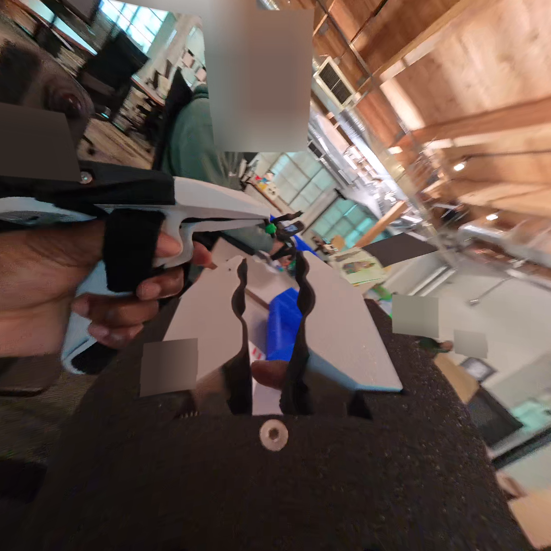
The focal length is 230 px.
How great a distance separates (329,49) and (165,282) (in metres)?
5.479

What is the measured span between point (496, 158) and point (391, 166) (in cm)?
147.8

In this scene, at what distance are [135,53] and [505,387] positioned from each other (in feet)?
20.525

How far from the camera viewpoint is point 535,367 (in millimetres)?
3601

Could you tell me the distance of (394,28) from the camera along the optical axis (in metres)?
2.974

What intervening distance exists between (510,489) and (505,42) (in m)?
3.643

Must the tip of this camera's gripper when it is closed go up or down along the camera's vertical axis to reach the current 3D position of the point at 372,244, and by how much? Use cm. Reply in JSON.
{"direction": "up", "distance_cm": 16.5}

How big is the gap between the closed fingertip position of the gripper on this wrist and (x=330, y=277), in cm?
4.7

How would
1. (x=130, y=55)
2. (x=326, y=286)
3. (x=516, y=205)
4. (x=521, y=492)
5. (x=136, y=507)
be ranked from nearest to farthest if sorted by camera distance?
(x=136, y=507)
(x=326, y=286)
(x=521, y=492)
(x=130, y=55)
(x=516, y=205)

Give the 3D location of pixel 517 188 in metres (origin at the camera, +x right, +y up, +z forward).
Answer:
(3.486, 1.256, 3.333)

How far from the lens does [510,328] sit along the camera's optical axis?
3965 mm

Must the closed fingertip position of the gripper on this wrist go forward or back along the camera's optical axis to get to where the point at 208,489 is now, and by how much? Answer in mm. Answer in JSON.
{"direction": "back", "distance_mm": 101}

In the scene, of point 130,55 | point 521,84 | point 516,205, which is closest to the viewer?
point 130,55

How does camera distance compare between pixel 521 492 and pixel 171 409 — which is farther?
pixel 521 492

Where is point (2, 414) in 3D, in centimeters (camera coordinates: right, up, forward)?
(-76.3, -38.8, 64.6)

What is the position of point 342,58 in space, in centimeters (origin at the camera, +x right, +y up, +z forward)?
(114.8, 370.5, 394.5)

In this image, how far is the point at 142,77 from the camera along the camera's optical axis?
4020 millimetres

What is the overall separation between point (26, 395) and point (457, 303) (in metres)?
6.197

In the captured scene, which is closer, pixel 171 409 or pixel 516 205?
pixel 171 409

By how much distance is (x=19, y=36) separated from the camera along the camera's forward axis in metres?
0.130

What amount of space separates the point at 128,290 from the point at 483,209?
5976 millimetres

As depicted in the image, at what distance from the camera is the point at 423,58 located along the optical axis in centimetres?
296.9

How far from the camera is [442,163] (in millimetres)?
4246

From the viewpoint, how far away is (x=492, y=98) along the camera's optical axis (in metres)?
2.718

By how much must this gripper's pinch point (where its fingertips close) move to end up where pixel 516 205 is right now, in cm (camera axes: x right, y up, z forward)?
(332.3, 96.2, 304.7)

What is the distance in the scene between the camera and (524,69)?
226.5 cm

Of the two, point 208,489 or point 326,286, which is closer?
point 208,489
